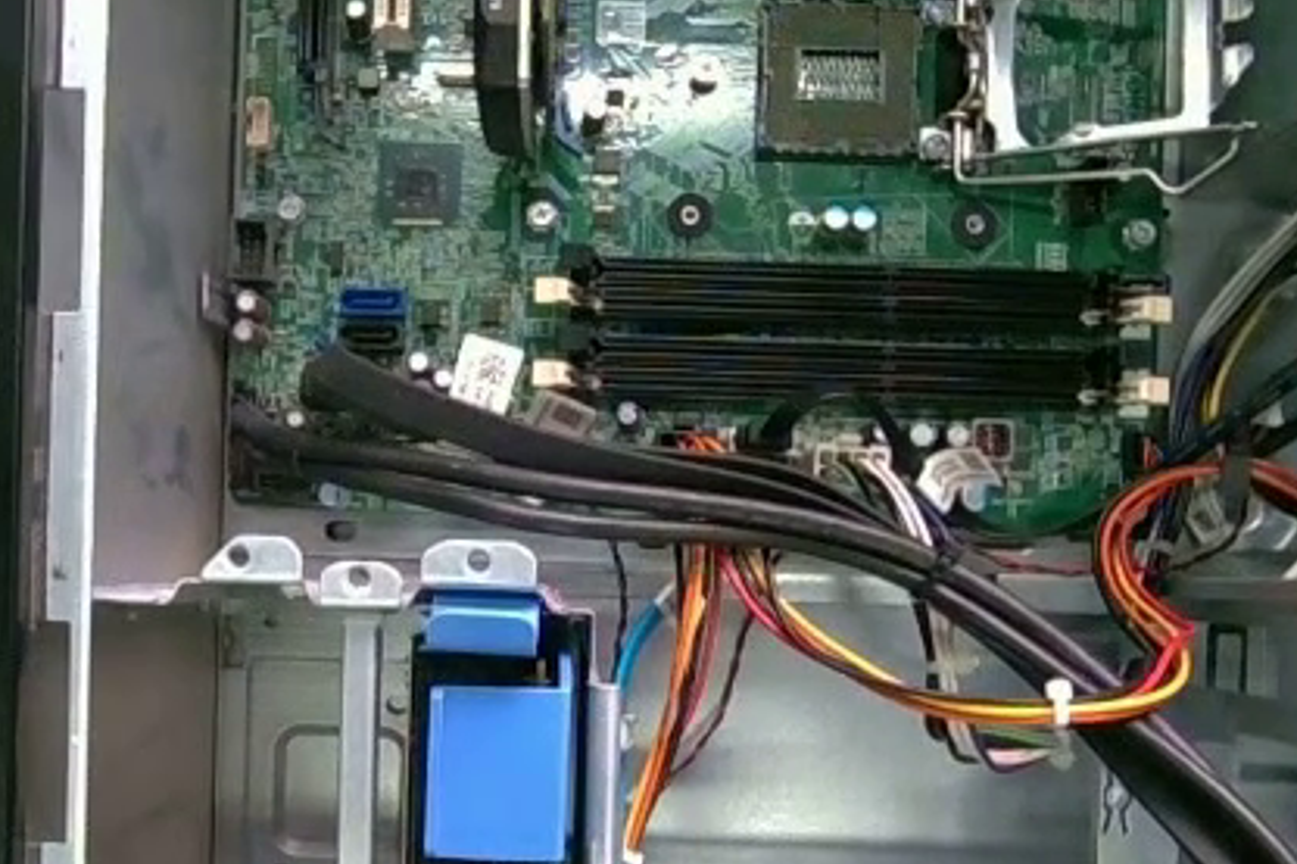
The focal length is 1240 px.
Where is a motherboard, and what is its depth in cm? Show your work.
Pixel: (597, 92)
Edges: (237, 148), (1088, 177)
Span in the image = √((1088 - 237)² + (177 - 148)²) = 851 px
True span ≈ 22.0 cm
Depth = focal length × true span / span in the image = 1240 × 22.0 / 851 = 32.1 cm
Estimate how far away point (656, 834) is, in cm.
34.4
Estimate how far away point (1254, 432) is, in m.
0.325
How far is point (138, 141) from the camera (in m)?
0.263
